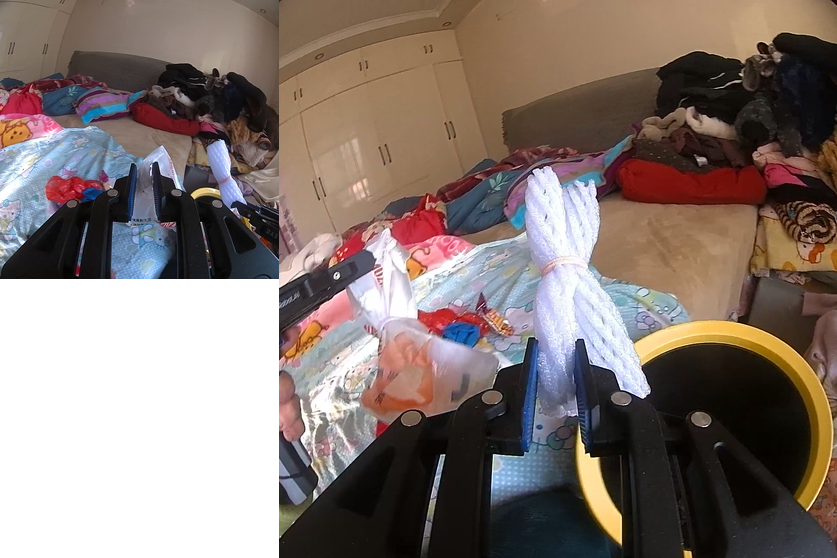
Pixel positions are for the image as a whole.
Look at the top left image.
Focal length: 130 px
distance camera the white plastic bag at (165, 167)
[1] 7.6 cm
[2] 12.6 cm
[2] 12.6 cm
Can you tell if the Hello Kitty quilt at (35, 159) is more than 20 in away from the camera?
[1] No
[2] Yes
[1] No
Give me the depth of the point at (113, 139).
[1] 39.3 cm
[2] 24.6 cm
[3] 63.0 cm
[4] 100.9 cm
[3] 63.0 cm
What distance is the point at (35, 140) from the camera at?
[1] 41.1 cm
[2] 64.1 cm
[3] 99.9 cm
[1] 41.1 cm
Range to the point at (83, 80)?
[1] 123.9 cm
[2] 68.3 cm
[1] 123.9 cm
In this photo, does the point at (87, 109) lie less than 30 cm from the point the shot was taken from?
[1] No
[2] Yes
[1] No
